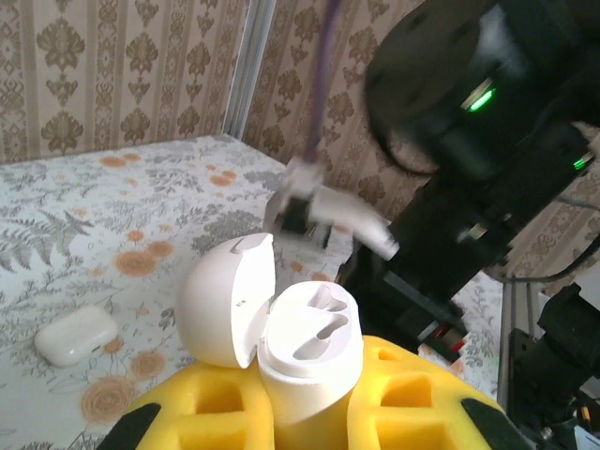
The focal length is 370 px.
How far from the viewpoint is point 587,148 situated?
6.77 inches

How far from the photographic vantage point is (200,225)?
0.54m

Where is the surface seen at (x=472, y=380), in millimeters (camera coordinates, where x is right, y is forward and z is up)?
(207, 444, -190)

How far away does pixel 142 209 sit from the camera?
52.7cm

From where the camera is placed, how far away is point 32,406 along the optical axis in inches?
10.68

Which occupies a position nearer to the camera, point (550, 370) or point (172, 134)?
point (550, 370)

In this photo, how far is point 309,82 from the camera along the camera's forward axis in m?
0.83

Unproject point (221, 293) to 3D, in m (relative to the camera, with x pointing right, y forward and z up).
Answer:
(-0.014, 0.065, -0.012)

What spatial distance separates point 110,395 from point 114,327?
0.06m

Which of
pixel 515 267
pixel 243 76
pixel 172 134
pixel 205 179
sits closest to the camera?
pixel 205 179

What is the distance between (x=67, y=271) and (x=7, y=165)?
0.25 meters

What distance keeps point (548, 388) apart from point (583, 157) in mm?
387

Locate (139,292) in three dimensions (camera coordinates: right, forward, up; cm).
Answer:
(-17.9, 39.6, -7.2)

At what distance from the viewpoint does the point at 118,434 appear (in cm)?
5.4

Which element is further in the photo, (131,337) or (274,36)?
(274,36)

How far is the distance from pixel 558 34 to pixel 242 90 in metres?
0.84

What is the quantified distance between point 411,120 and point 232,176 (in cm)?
60.4

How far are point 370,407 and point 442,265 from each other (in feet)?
0.51

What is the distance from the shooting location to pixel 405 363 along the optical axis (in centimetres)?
7.4

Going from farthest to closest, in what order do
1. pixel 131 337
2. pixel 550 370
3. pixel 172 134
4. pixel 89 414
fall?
pixel 172 134 → pixel 550 370 → pixel 131 337 → pixel 89 414

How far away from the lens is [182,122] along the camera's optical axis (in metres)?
0.82

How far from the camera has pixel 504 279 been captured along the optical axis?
0.72 meters

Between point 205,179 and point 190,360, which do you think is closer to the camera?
point 190,360
